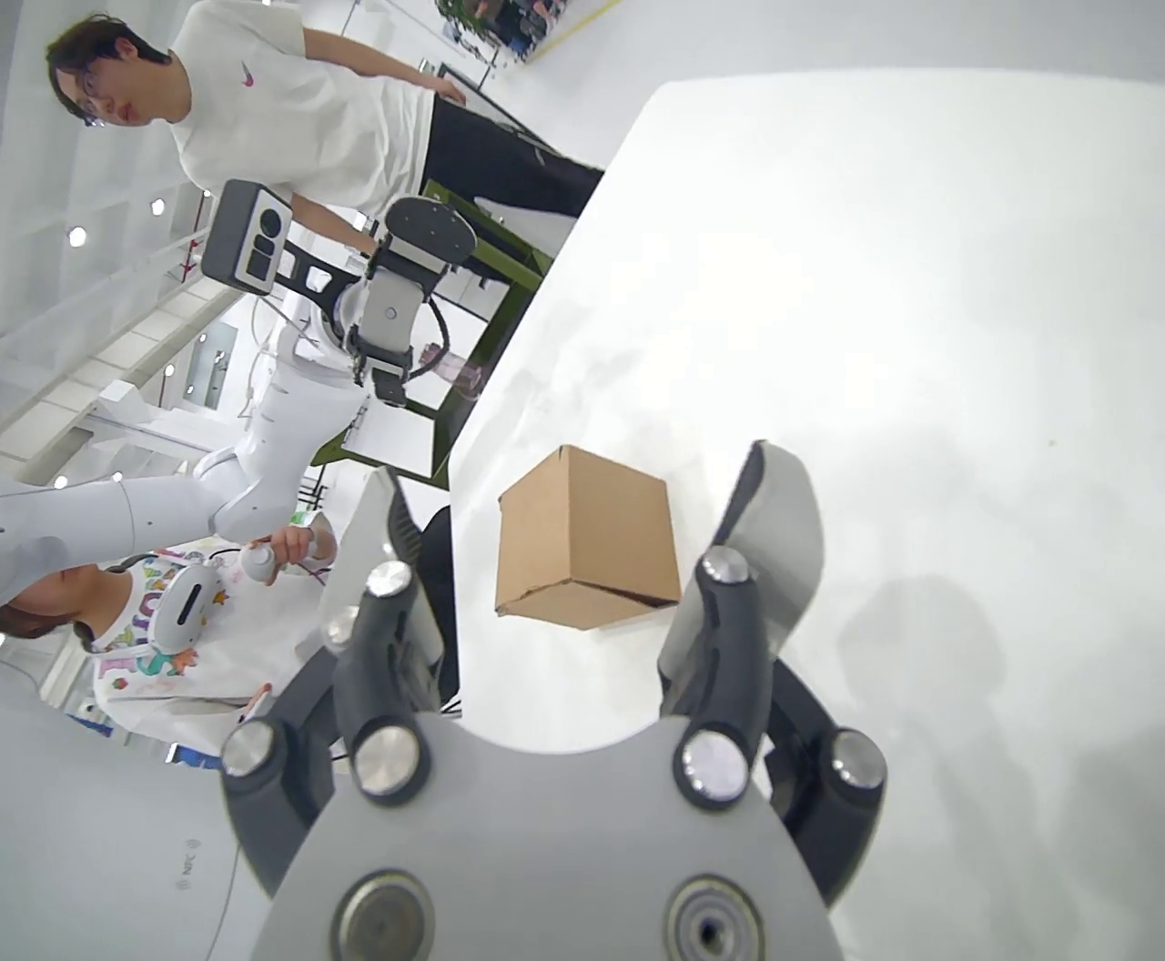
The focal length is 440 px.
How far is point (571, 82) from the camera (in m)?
2.514
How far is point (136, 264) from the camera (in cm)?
429.6
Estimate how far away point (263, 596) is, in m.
0.801
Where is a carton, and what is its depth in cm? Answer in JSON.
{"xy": [583, 536], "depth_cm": 23.2}
